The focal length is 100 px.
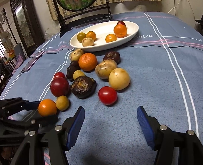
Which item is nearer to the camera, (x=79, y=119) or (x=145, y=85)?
(x=79, y=119)

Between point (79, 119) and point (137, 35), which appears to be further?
point (137, 35)

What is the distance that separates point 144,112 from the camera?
0.322ft

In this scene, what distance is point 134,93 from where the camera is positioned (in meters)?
0.160

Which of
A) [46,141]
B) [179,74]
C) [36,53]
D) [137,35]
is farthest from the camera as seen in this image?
[36,53]

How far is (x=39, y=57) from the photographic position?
420 mm

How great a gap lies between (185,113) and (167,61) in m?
0.125

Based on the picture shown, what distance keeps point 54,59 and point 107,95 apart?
296 mm

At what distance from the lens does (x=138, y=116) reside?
113 millimetres

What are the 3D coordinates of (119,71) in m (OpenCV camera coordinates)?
(0.028, -0.018, 0.160)

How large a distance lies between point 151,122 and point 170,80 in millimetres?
115

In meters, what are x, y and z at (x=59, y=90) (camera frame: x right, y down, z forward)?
(-0.082, 0.016, 0.181)

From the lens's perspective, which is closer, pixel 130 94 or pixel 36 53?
pixel 130 94

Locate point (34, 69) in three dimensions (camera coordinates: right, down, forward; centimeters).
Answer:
(-28.7, -5.4, 35.7)

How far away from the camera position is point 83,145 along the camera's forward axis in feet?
0.397

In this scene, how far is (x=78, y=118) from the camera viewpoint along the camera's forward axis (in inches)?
3.85

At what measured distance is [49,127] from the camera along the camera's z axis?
142 mm

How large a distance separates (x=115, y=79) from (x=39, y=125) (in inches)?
5.57

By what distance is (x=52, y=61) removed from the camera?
1.114ft

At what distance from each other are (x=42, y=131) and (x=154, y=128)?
152 mm

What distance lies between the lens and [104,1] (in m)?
0.814

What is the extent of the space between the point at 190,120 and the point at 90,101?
0.541 feet

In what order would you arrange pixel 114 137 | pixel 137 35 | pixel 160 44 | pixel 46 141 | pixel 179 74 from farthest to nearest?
pixel 137 35 → pixel 160 44 → pixel 179 74 → pixel 114 137 → pixel 46 141
